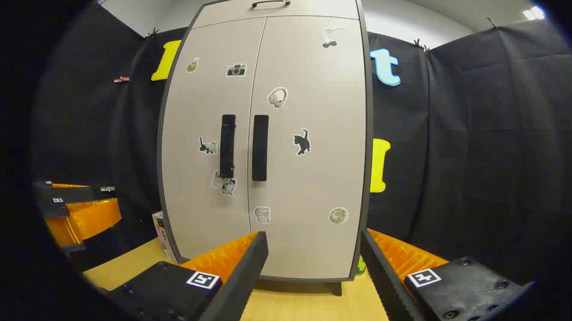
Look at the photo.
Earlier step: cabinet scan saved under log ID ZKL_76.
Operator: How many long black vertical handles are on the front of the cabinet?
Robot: Two
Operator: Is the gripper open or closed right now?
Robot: Open
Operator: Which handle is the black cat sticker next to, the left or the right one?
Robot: The black cat sticker is next to the right handle.
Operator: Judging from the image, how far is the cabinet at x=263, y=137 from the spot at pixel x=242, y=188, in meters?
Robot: 0.142
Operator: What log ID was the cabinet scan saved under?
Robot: ZKL_76
